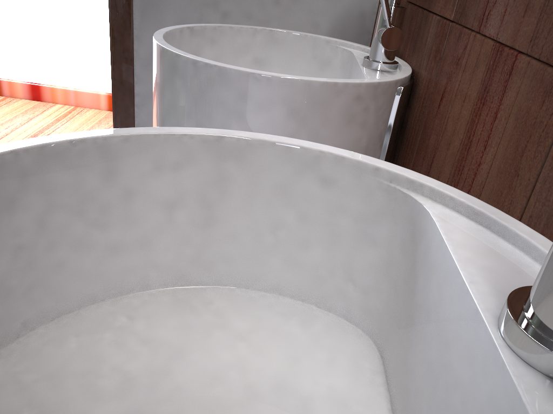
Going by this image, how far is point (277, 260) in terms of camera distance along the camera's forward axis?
0.44 metres

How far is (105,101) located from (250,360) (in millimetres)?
2857

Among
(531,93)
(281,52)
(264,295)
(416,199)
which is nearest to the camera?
(416,199)

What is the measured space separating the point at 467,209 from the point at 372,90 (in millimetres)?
350

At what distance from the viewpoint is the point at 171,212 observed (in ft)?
1.35

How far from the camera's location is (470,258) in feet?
0.94

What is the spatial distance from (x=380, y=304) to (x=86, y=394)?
0.78 ft

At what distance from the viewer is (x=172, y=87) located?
672 millimetres

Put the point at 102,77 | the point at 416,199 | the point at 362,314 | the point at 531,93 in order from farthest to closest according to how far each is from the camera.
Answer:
the point at 102,77, the point at 362,314, the point at 531,93, the point at 416,199

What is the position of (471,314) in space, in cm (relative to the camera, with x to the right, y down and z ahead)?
(10, 6, 25)

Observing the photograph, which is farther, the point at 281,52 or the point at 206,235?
the point at 281,52

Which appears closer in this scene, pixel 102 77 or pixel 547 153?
pixel 547 153

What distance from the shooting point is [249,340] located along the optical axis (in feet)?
1.32

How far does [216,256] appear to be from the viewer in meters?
0.45

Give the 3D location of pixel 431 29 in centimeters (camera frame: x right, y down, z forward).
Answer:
(22, -25, 68)

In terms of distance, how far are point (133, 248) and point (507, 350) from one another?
1.00 feet

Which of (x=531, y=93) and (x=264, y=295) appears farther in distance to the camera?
(x=264, y=295)

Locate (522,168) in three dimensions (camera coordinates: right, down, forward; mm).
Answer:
(195, -31, 379)

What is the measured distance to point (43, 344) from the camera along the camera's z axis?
373mm

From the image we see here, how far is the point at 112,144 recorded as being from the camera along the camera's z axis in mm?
362

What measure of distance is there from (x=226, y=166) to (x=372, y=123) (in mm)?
335

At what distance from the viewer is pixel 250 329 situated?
42 centimetres
